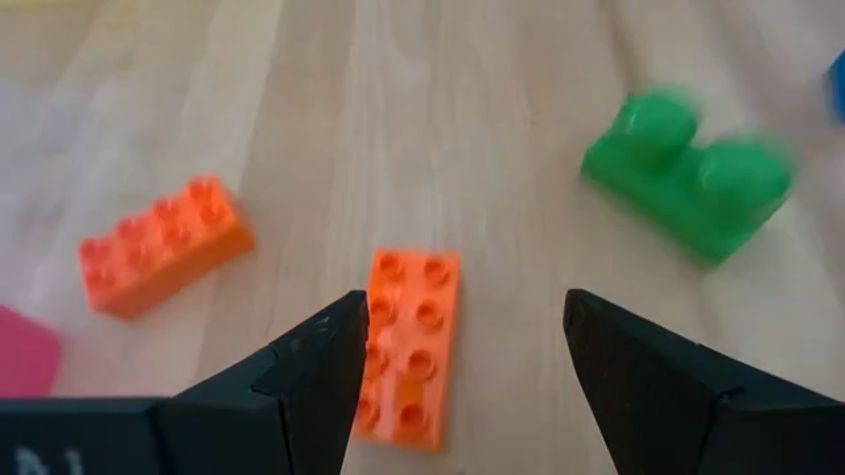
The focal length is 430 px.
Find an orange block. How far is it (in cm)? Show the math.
Location: (412, 346)
Endpoints: (400, 445), (416, 251)
Size in the image = √((416 − 400)² + (445 − 251)²) = 195 px
Physical size ≈ 6.3 cm
Depth = focal length × physical size ÷ size in the image = 430 × 6.3 ÷ 195 = 13.9 cm
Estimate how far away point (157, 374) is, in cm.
16.6
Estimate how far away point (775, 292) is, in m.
0.150
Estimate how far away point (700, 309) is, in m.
0.151
